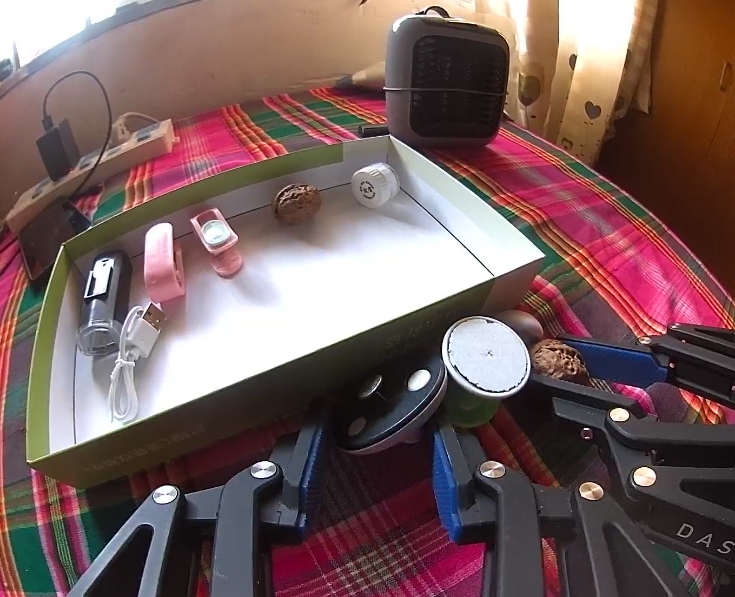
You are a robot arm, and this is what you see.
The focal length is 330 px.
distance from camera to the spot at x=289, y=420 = 12 cm
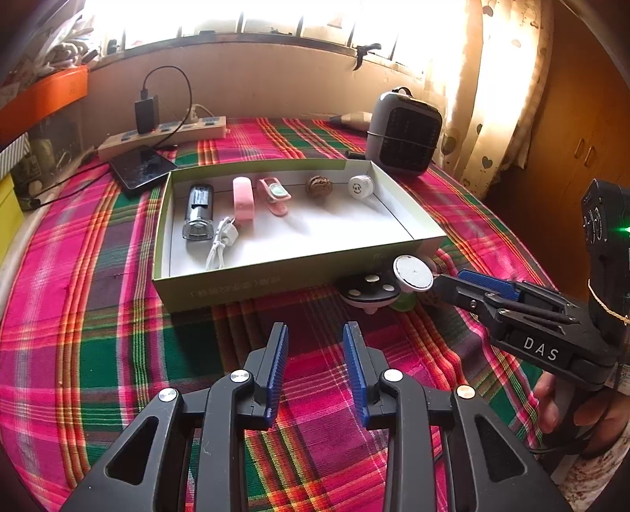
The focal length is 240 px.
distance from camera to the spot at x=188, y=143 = 33 cm
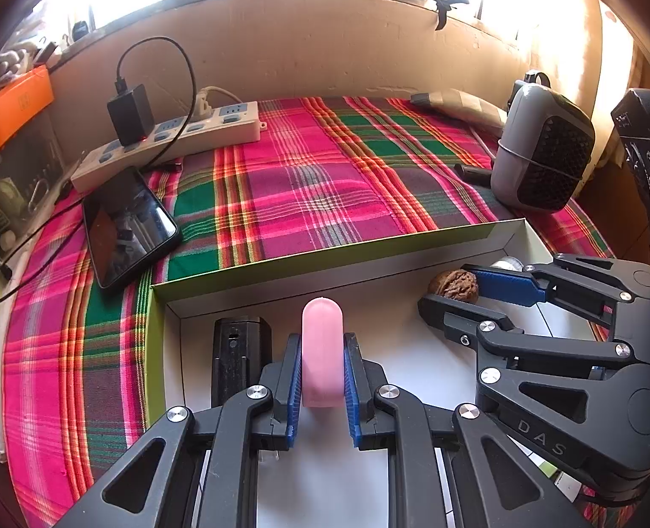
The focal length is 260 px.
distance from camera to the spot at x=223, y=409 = 7 cm
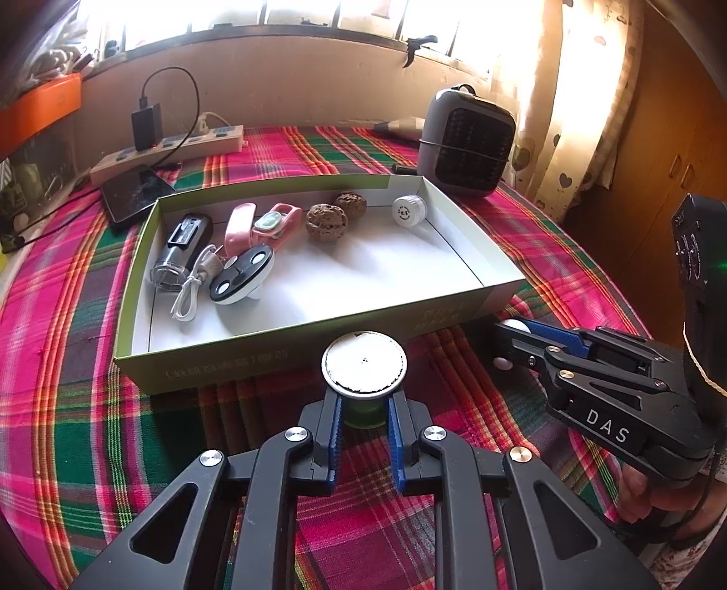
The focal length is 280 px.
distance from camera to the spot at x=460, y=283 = 20 cm
